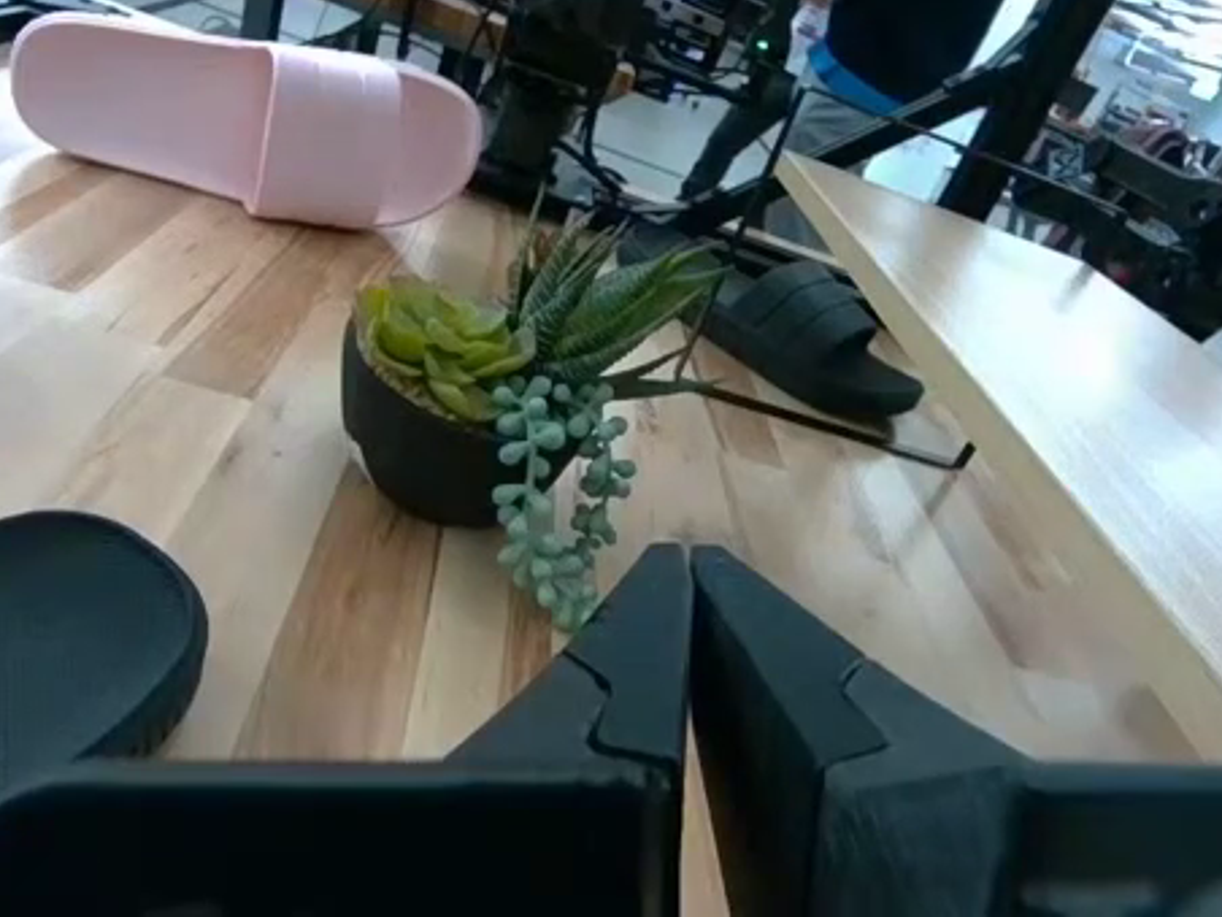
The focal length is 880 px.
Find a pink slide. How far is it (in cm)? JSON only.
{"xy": [325, 133], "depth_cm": 49.7}
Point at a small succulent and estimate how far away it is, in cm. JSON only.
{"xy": [439, 344], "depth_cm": 30.8}
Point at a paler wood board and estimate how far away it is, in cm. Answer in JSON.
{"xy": [1093, 412], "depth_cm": 27.0}
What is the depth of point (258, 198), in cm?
50.5
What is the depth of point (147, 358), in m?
0.37
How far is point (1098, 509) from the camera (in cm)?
20.4
